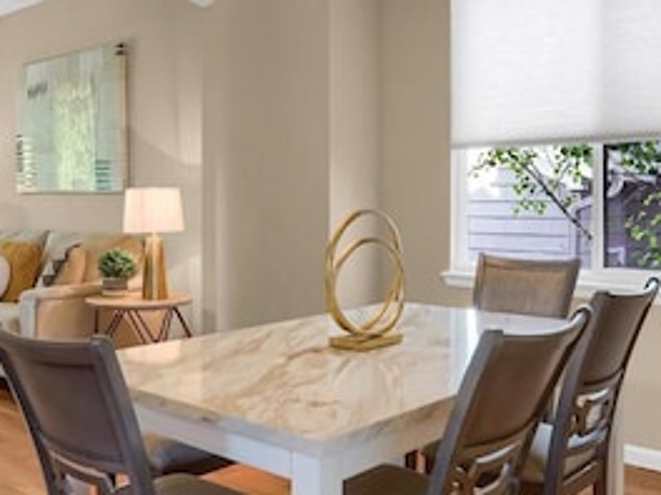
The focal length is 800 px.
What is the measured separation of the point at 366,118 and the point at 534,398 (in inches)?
107

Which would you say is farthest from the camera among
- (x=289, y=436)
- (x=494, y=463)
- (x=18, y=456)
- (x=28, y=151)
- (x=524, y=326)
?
(x=28, y=151)

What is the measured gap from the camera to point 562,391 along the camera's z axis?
2.19 m

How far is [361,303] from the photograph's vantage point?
4371 millimetres

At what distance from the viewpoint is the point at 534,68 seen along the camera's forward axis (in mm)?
3923

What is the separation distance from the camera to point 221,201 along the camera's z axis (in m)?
4.52

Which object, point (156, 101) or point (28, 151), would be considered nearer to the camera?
point (156, 101)

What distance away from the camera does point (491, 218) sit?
13.8ft

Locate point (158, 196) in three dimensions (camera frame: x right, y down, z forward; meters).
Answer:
(-0.99, -0.30, 4.48)

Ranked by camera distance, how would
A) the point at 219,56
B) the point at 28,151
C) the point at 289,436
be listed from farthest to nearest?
the point at 28,151 → the point at 219,56 → the point at 289,436

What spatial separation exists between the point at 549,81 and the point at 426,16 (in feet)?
2.54

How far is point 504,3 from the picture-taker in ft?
13.1

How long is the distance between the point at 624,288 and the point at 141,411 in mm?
2610

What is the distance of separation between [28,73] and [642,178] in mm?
4750

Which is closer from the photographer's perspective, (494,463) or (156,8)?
(494,463)

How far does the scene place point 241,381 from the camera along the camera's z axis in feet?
6.31

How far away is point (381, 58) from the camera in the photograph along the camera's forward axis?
4.42m

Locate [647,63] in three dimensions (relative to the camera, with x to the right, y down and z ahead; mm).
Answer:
(1377, -816, 3598)

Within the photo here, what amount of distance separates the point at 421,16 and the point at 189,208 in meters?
1.90

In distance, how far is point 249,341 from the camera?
7.92 feet

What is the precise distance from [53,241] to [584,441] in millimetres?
4092

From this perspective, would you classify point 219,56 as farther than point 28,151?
No

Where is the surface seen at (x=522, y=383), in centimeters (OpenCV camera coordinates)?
(40, 28, 174)
